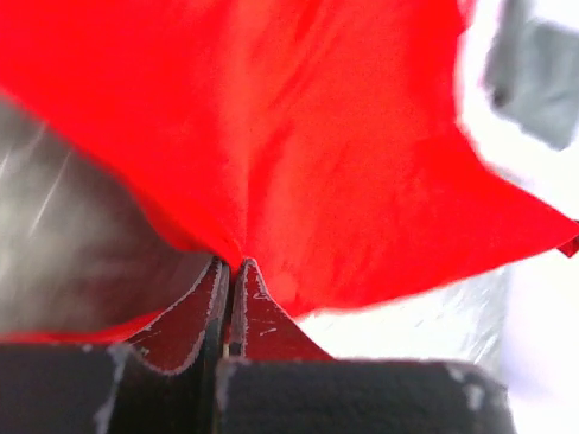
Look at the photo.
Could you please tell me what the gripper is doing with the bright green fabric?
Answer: The fabric is red, not green.
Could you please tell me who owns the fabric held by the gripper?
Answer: I can't tell from the photo.
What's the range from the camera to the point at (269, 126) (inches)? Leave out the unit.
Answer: 14.0
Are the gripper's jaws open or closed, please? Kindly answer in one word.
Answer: Closed
